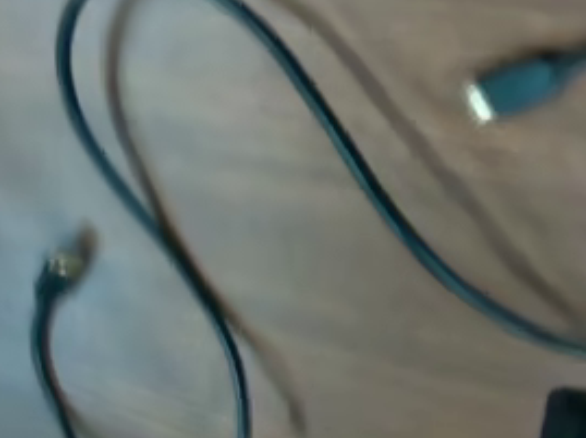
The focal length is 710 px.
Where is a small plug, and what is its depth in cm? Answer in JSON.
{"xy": [519, 86], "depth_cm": 21.3}
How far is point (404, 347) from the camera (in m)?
0.26
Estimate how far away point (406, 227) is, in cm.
24.4
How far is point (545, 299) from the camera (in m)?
0.23
